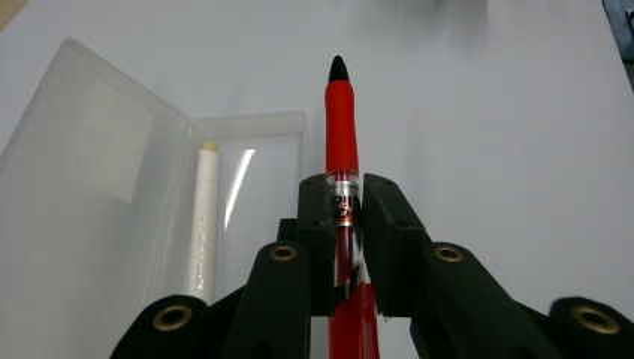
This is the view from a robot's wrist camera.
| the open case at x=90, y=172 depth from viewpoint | 0.146 m |
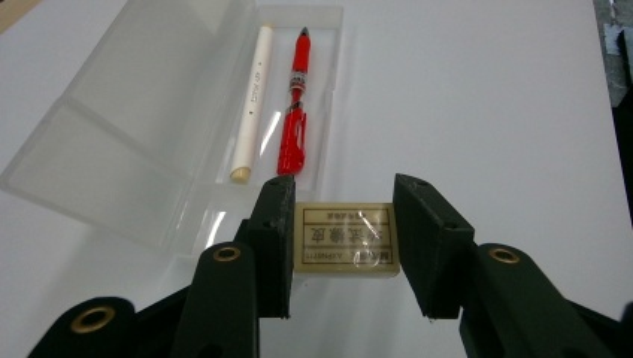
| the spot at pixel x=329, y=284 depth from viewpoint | 0.170 m |
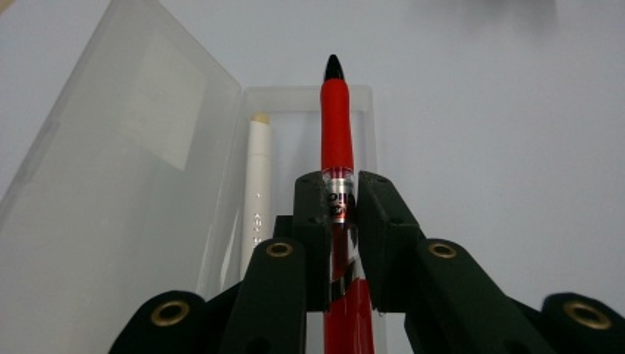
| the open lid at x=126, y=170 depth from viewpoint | 0.115 m |
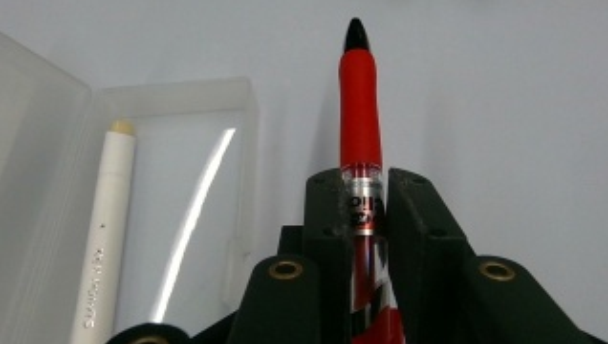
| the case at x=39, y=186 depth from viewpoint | 0.170 m |
